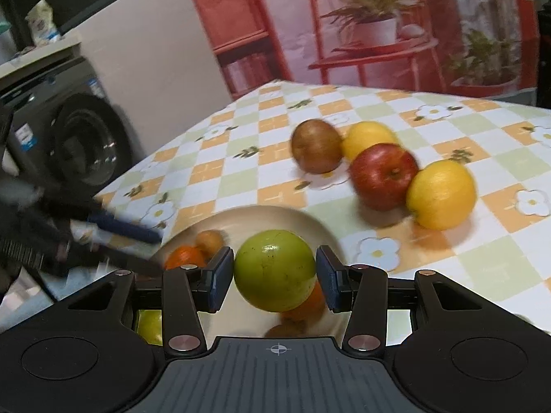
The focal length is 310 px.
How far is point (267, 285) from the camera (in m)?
0.13
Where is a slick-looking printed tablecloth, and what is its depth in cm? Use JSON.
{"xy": [494, 244], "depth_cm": 19.9}
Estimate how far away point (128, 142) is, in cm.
130.9
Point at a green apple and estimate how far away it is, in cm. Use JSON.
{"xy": [275, 270], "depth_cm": 13.1}
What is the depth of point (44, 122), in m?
0.85
